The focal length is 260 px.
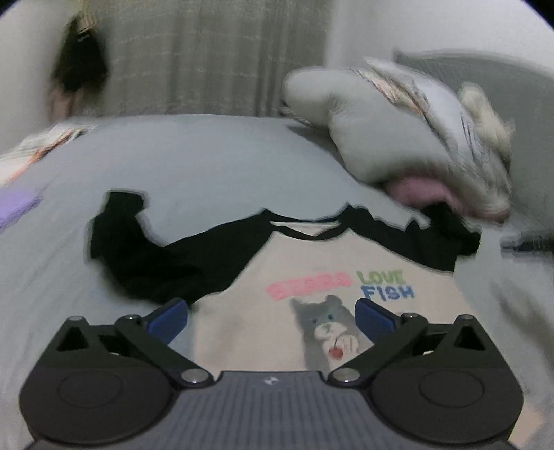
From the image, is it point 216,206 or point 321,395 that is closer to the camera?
point 321,395

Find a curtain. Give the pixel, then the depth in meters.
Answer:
(215, 55), 1.749 meters

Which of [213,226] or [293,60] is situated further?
[293,60]

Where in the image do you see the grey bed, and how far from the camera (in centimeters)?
(194, 159), 61.7 centimeters

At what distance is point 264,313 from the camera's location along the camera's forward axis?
257 millimetres

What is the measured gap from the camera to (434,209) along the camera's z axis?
50.3 centimetres

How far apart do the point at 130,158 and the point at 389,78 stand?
87.5 cm

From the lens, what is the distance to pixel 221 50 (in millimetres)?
1728

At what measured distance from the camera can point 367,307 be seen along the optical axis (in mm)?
119

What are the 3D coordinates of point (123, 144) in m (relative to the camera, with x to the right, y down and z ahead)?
(-0.493, -0.319, 0.714)

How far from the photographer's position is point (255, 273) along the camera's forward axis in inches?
11.89

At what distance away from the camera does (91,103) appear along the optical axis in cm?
173.0

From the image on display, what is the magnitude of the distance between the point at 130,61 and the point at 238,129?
171.5 centimetres

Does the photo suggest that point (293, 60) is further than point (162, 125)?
Yes

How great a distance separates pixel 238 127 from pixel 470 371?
3.601 feet

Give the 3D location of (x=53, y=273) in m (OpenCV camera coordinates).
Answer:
(-0.287, 0.044, 0.246)

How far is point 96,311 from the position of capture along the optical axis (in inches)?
8.66

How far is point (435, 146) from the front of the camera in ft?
1.644

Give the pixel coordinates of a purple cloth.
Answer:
[16, 204]

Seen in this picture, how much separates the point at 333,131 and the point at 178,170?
47.3cm

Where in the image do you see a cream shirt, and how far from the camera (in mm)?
[249,332], 235 mm
